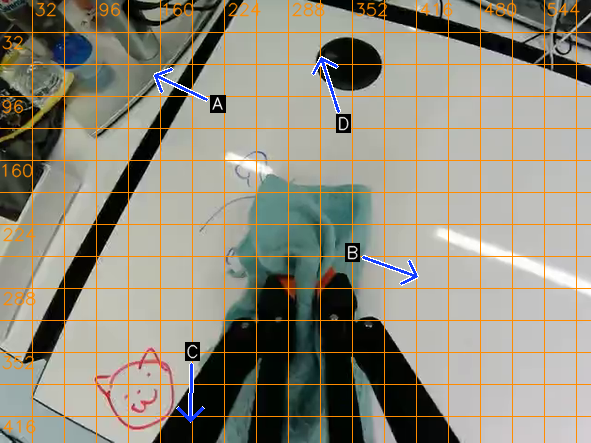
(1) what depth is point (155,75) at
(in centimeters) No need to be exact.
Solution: 35
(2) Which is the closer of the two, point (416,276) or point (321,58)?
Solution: point (416,276)
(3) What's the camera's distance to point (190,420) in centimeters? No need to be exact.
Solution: 8
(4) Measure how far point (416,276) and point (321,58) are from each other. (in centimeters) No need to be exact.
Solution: 31
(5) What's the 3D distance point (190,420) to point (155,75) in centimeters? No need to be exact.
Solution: 46
